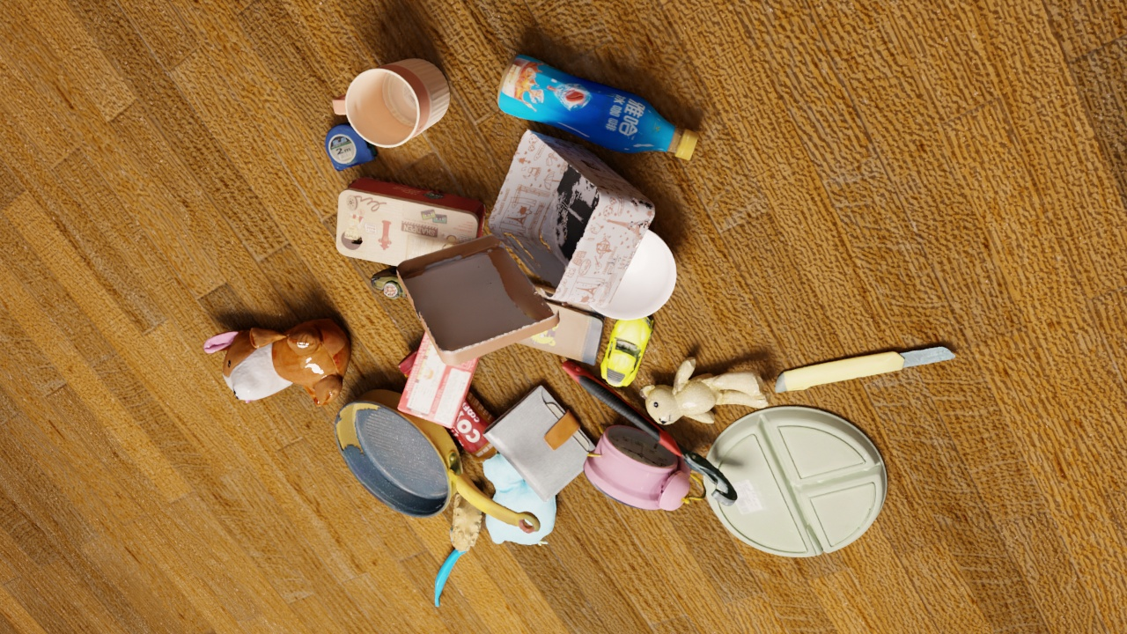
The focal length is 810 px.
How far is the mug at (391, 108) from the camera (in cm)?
90.0
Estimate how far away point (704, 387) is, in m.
0.958
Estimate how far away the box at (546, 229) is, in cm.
87.2
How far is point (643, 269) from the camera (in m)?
0.908
